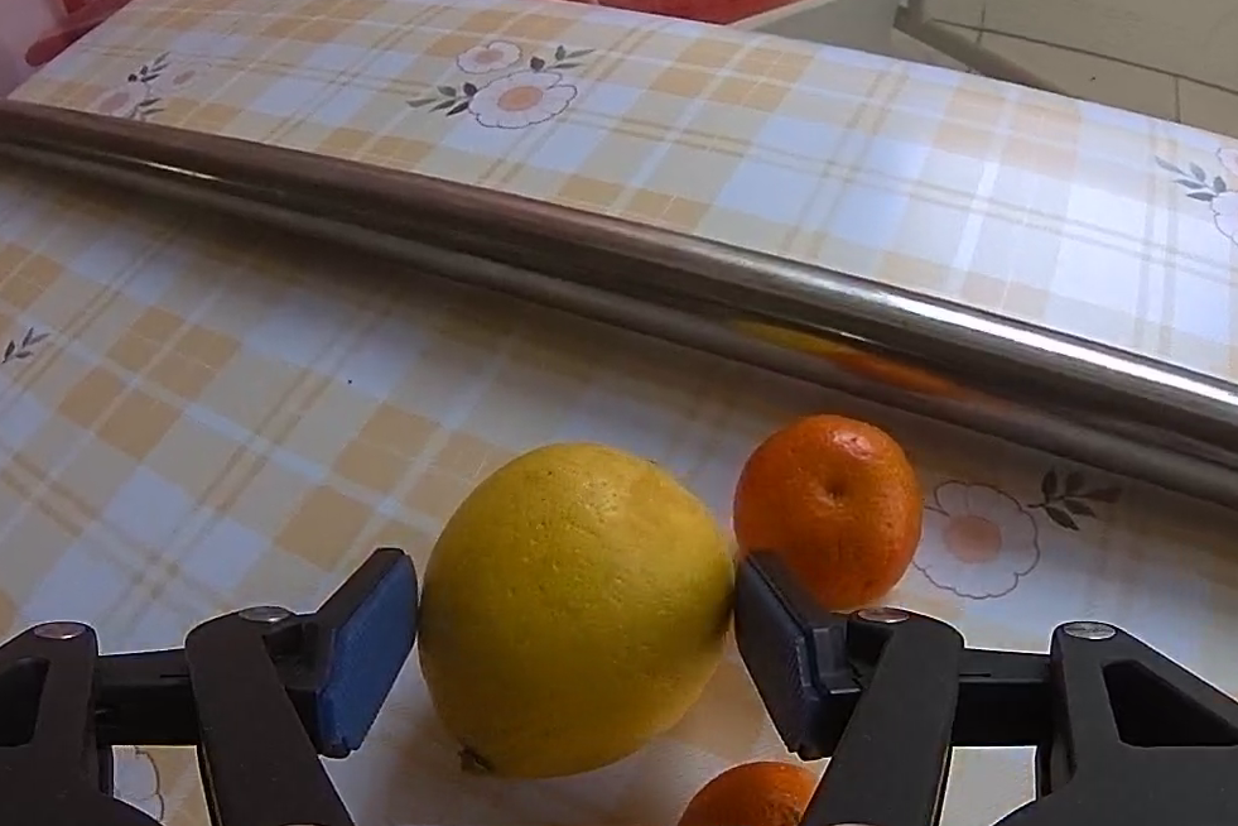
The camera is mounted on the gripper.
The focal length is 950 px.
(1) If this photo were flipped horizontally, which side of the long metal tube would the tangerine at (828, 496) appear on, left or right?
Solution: right
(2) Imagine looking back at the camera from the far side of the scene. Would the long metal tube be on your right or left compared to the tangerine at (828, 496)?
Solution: left
